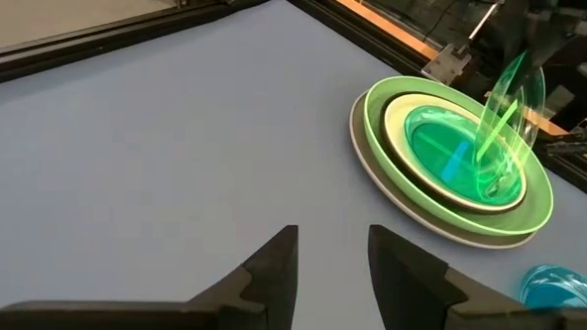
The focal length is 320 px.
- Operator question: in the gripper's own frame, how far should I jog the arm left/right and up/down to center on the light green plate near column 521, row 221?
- Right 9.1 inches, down 4.2 inches
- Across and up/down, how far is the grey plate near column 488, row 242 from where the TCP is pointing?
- Right 7.1 inches, down 4.6 inches
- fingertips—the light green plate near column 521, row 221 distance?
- 13.2 inches
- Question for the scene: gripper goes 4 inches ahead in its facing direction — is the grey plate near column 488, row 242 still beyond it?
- Yes
